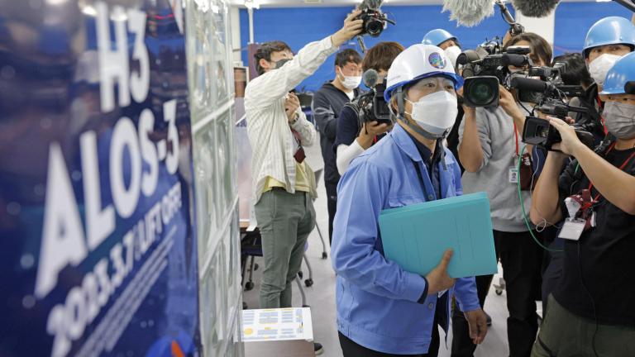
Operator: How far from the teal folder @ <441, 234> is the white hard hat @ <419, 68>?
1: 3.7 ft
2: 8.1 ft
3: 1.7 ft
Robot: 3: 1.7 ft
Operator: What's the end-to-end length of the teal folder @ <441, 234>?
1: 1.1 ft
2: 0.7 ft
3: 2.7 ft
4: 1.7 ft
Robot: 1: 1.1 ft
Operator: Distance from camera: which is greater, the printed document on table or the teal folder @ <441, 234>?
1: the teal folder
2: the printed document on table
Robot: 2: the printed document on table
